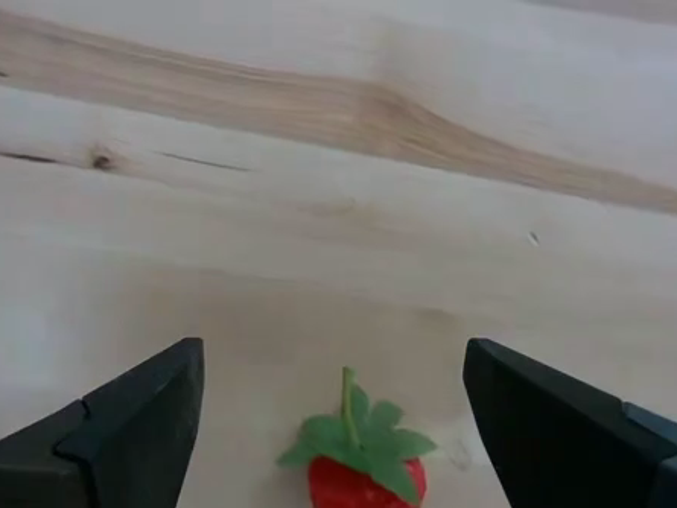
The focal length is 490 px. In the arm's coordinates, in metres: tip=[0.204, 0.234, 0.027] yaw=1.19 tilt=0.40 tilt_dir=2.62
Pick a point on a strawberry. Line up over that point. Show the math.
Strawberry: pixel (359, 450)
Spot straight below the gripper: (326, 347)
Gap right in the picture ≈ 0.006 m
Gap up in the picture ≈ -0.027 m
Picture right, in the arm's axes = (cos(yaw), sin(yaw)) = (cos(1.19), sin(1.19)) = (0.372, 0.928)
Picture up, in the arm's axes = (-sin(yaw), cos(yaw)) = (-0.928, 0.372)
Move = gap right * picture right + gap up * picture up = 0.006 * (0.372, 0.928) + (-0.027) * (-0.928, 0.372) = (0.027, -0.004) m
Target = tip + move = (0.204, 0.234) + (0.027, -0.004) = (0.231, 0.230) m
Length of the move = sqrt(0.027^2 + (-0.004)^2) = 0.027 m
Lined up before moving (within 0.02 m)? 0.027 >= 0.02, so no
